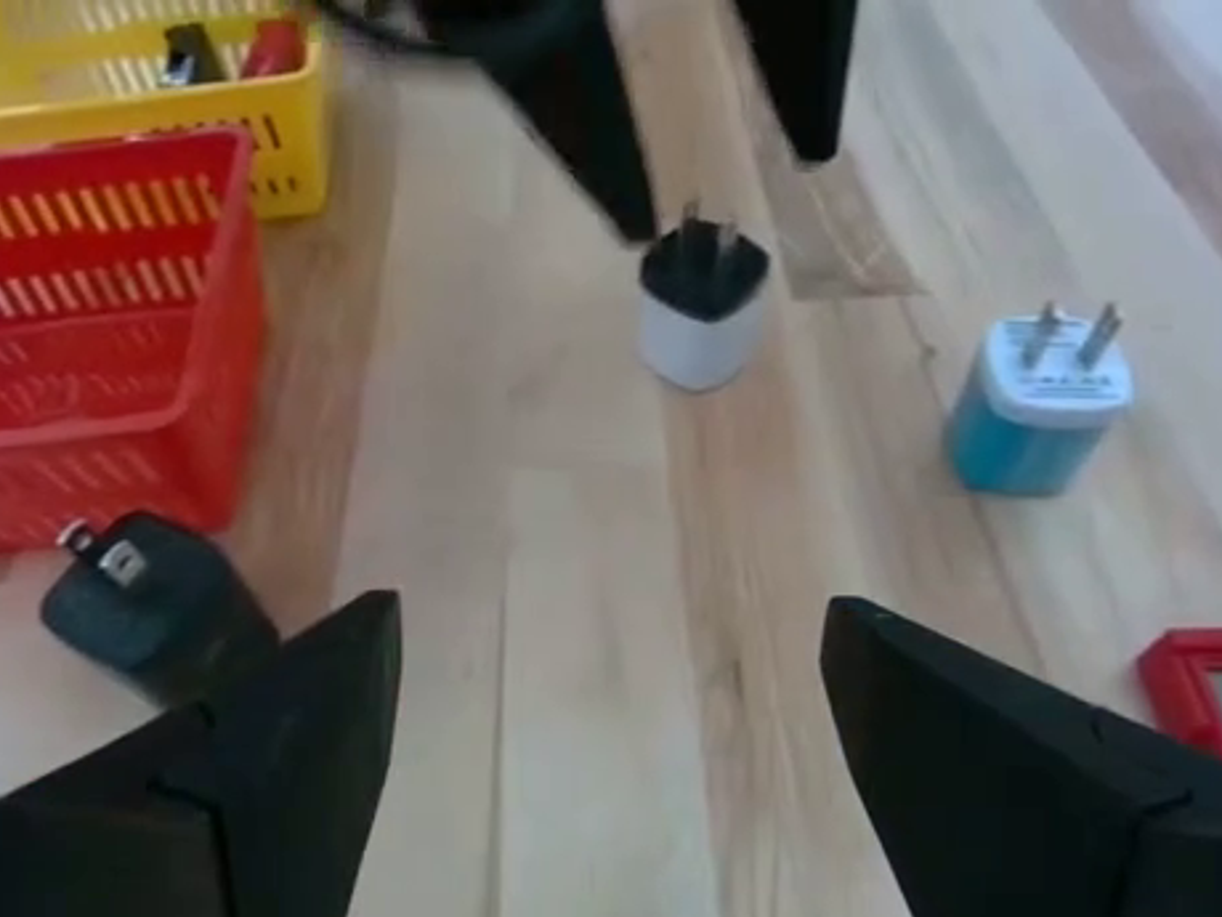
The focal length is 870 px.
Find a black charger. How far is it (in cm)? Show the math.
Pixel: (150, 599)
Endpoints: (114, 670), (202, 537)
Apparent span = √((202 − 114)² + (670 − 537)²) = 159 px
True span ≈ 3.1 cm
Distance = focal length × true span / apparent span = 870 × 3.1 / 159 = 17.0 cm
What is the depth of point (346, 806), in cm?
8.5
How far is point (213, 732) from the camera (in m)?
0.069
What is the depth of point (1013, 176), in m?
0.294
